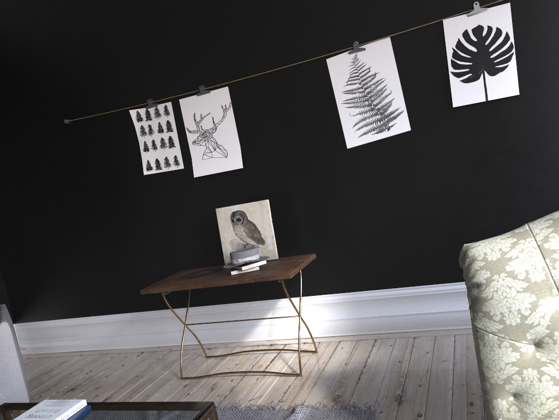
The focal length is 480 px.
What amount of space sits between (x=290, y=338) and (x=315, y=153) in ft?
4.91

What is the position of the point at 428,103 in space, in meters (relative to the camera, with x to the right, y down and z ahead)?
(1.01, -0.79, 3.30)

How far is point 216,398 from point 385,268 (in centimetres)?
150

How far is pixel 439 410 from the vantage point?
8.02 feet

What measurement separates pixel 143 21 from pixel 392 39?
2.03 metres

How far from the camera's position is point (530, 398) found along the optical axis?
154cm

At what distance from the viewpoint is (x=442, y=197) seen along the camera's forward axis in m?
3.37

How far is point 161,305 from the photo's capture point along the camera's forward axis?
4.36 meters

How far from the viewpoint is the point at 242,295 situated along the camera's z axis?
4052 millimetres

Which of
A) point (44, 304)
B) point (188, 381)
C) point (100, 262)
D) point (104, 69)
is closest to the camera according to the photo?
point (188, 381)

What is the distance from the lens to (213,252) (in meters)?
4.09

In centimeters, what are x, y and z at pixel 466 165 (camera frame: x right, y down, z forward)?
(127, -36, 328)

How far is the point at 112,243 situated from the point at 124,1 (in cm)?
208

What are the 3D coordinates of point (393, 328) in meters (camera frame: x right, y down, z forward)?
(0.85, 0.81, 3.60)

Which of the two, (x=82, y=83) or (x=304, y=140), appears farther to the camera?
(x=82, y=83)

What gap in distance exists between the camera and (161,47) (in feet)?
12.9

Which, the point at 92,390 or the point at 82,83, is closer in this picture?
the point at 92,390

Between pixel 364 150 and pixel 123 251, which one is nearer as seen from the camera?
pixel 364 150

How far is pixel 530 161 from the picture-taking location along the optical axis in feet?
10.3

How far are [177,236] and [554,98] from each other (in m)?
2.99

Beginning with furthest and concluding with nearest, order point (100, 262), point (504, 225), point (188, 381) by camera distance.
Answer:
1. point (100, 262)
2. point (188, 381)
3. point (504, 225)

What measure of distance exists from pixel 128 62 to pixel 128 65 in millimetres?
22

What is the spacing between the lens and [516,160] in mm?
3168
